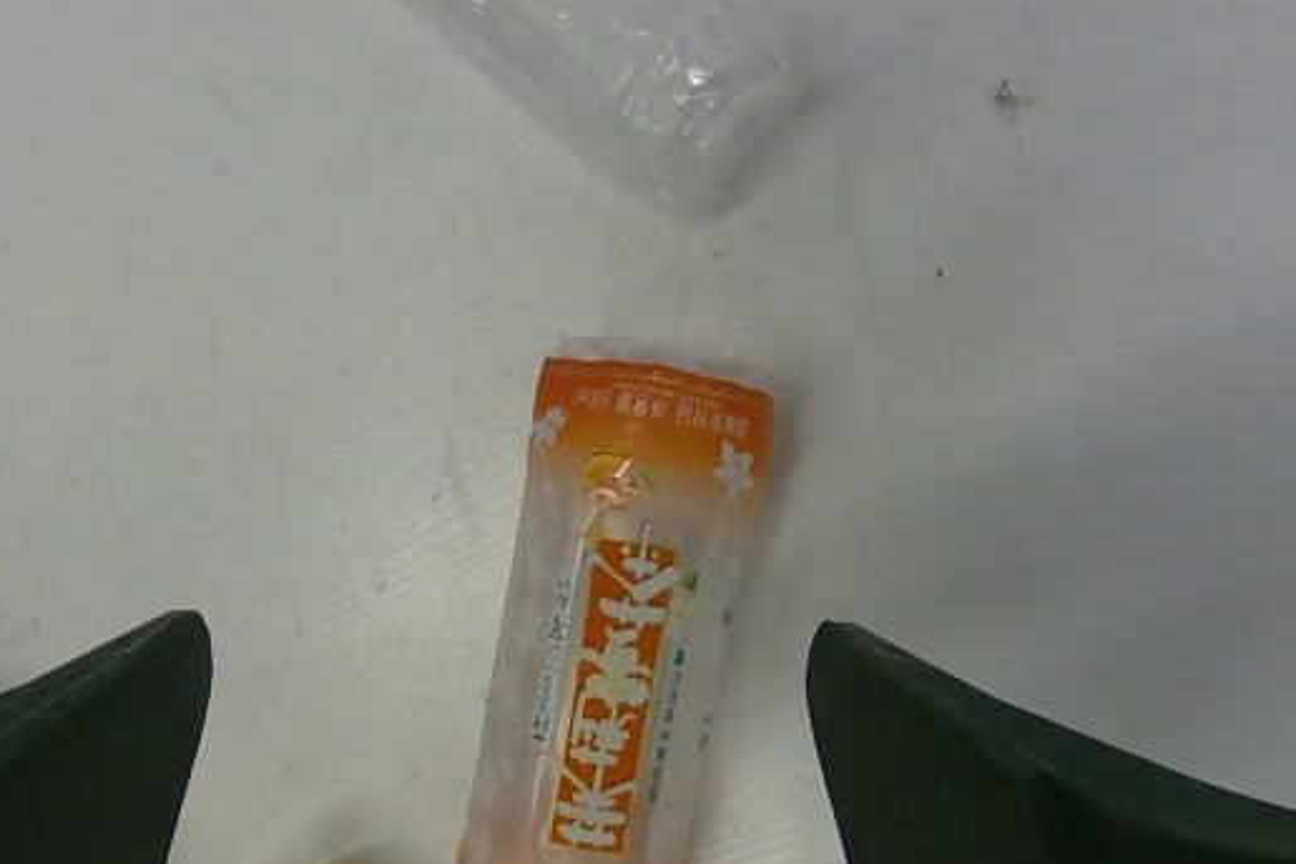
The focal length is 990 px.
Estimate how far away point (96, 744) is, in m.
0.109
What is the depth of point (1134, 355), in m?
0.266
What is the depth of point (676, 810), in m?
0.264
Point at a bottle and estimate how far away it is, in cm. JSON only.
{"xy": [651, 448], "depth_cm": 24.4}
